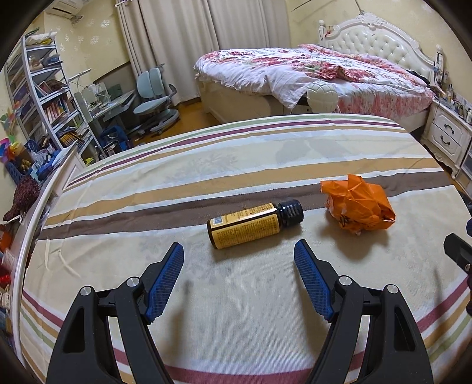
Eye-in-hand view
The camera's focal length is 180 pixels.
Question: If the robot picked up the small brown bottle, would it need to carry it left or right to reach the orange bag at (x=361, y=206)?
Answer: Right

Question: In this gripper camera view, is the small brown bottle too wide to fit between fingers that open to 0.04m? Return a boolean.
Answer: False

